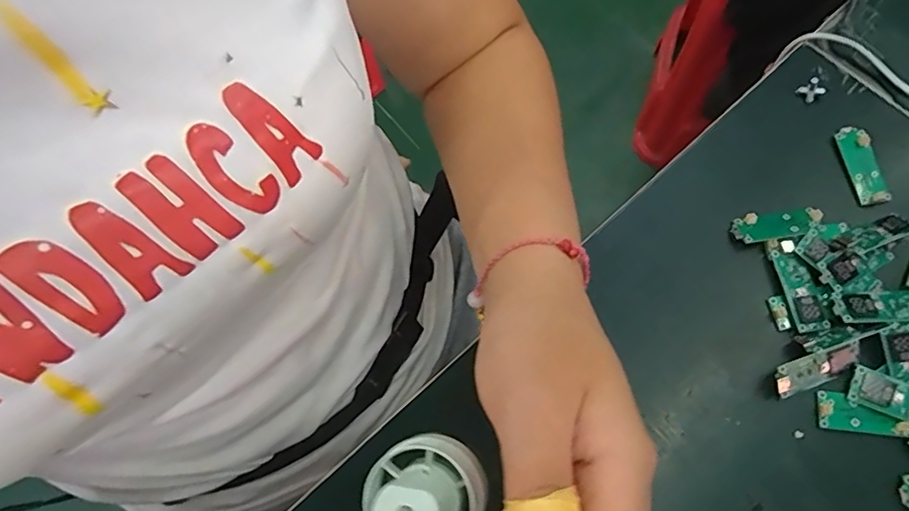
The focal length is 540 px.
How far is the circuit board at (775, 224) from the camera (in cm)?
30.6
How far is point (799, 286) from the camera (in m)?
0.290
